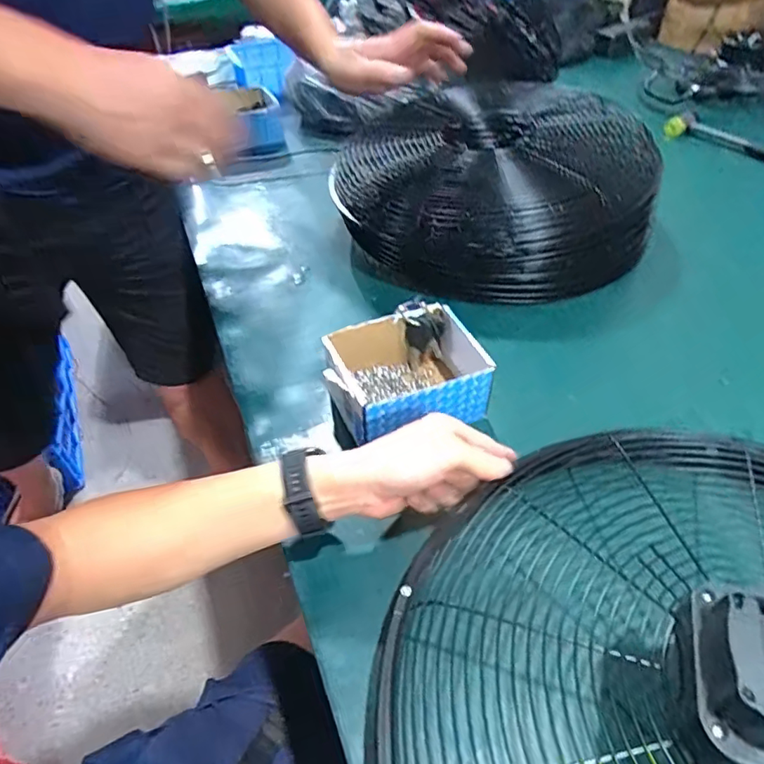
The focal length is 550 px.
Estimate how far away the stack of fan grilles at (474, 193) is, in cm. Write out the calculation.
Endpoints: (328, 186), (660, 186)
Physical size ≈ 44.5 cm
Size in the image = 660 - 328 = 332 px
Distance = focal length * physical size / size in the image = 550 * 44.5 / 332 = 73.7 cm
